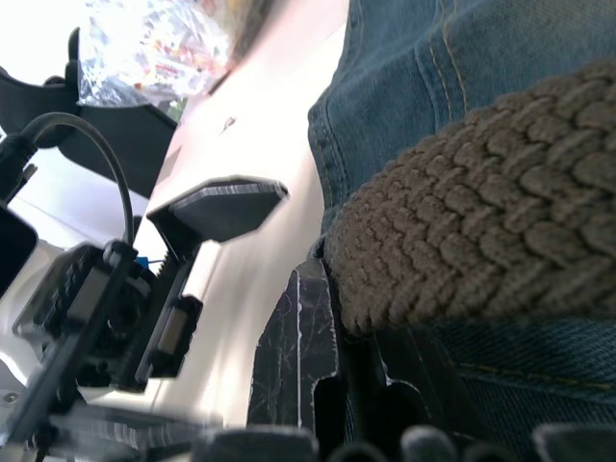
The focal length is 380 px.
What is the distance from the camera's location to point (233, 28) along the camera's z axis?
424mm

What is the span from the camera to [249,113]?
375 mm

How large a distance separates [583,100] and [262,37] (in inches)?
18.15

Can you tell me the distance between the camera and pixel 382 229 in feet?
0.206

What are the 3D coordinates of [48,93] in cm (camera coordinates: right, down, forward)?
(-53.7, -28.2, 78.2)

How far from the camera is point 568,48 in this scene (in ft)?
0.354

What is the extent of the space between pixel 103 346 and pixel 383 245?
5.03 inches

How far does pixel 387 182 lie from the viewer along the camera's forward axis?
0.067 m

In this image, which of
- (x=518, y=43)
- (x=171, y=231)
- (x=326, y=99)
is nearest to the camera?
(x=518, y=43)

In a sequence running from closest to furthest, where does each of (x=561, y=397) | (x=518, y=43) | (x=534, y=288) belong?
(x=534, y=288) < (x=561, y=397) < (x=518, y=43)

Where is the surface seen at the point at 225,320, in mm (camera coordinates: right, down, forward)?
(-53, 59, 247)

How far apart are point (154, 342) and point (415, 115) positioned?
13.5 centimetres

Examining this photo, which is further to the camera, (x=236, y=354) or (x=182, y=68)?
(x=182, y=68)

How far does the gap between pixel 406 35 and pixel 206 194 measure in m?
0.128

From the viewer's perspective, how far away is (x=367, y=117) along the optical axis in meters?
0.167

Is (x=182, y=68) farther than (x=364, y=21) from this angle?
Yes

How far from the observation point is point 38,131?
0.157 meters

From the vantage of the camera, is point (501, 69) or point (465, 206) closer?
point (465, 206)

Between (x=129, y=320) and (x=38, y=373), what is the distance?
0.034 m

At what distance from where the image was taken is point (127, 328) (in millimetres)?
151

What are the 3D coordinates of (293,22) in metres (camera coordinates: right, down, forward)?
(-0.014, -0.202, 0.368)

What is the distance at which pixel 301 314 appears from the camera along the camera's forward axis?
0.217ft

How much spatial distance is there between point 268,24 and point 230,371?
39.9 cm
